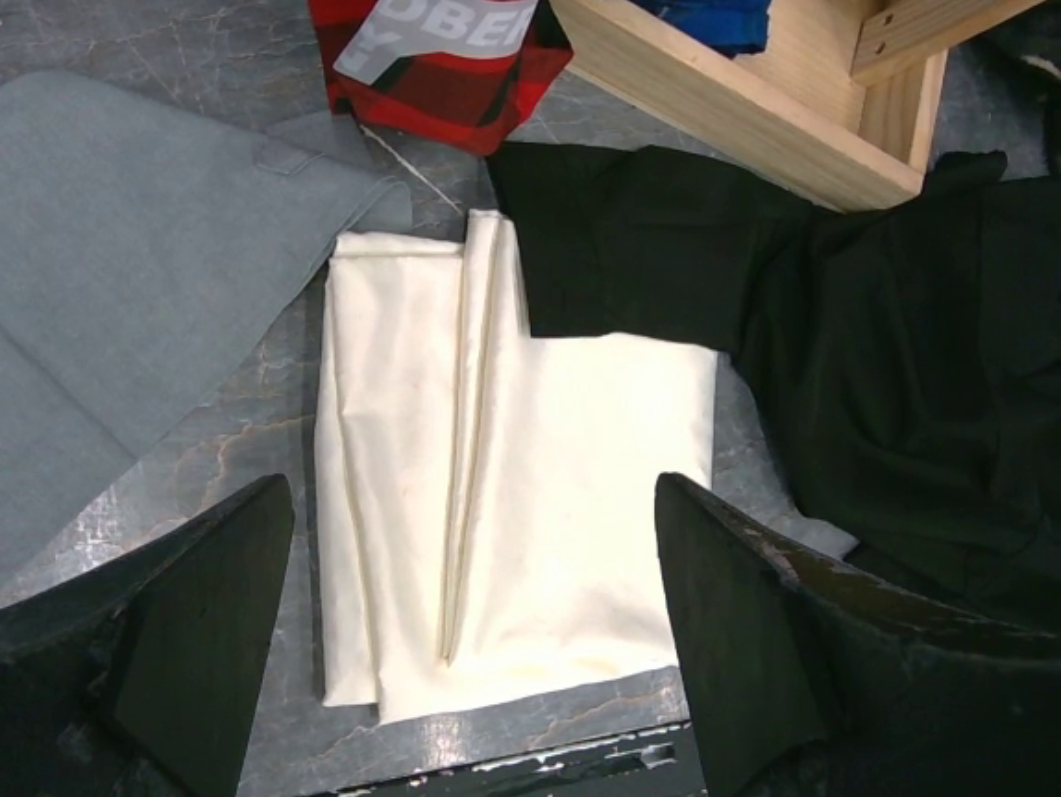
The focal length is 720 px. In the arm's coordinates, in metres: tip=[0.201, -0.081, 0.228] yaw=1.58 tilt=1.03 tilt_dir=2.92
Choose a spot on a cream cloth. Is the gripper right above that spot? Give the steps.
Cream cloth: at (492, 459)
Spot straight below the gripper: (326, 478)
Error right in the image ≈ 0.081 m
Error up in the image ≈ 0.008 m
Image right, in the arm's axes = (cos(yaw), sin(yaw)) = (cos(1.58), sin(1.58)) = (-0.009, 1.000)
Image up, in the arm's axes = (-sin(yaw), cos(yaw)) = (-1.000, -0.009)
Move = error right · image right + error up · image up = 0.081 · (-0.009, 1.000) + 0.008 · (-1.000, -0.009) = (-0.009, 0.081) m
Target = tip + move = (0.201, -0.081) + (-0.009, 0.081) = (0.192, 0.000) m
Distance to move = √((-0.009)² + 0.081²) = 0.081 m
Lined up (within 0.02 m)? 0.081 ≥ 0.02, so no
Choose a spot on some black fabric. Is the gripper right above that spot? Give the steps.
Black fabric: at (890, 337)
Spot straight below the gripper: (326, 478)
Error right in the image ≈ 0.322 m
Error up in the image ≈ 0.078 m
Image right, in the arm's axes = (cos(yaw), sin(yaw)) = (cos(1.58), sin(1.58)) = (-0.009, 1.000)
Image up, in the arm's axes = (-sin(yaw), cos(yaw)) = (-1.000, -0.009)
Move = error right · image right + error up · image up = 0.322 · (-0.009, 1.000) + 0.078 · (-1.000, -0.009) = (-0.081, 0.321) m
Target = tip + move = (0.201, -0.081) + (-0.081, 0.321) = (0.120, 0.240) m
Distance to move = √((-0.081)² + 0.321²) = 0.331 m
Lined up (within 0.02 m)? 0.331 ≥ 0.02, so no
